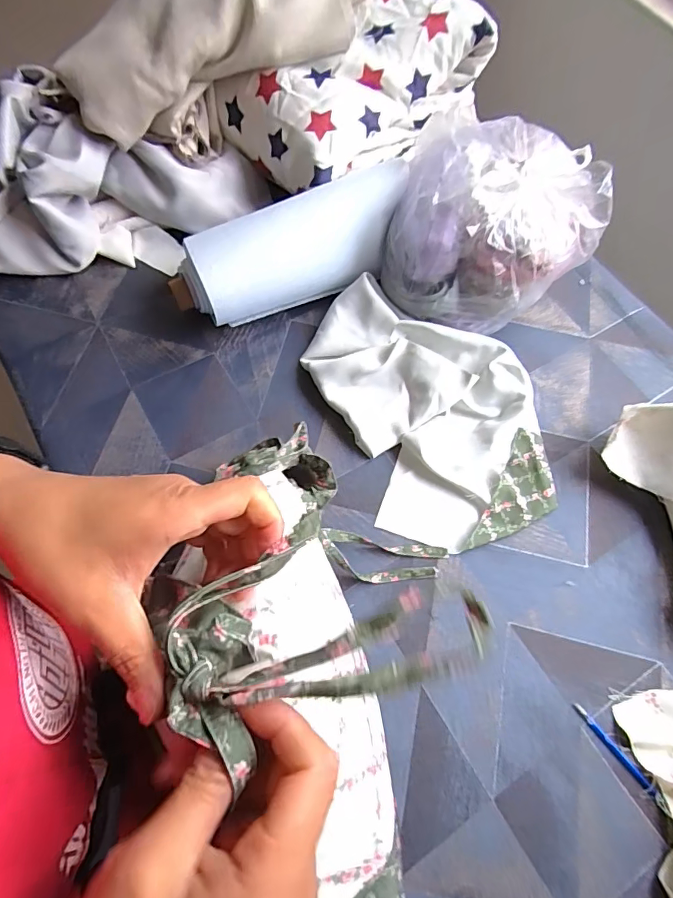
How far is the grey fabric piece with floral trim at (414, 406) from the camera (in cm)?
61.9
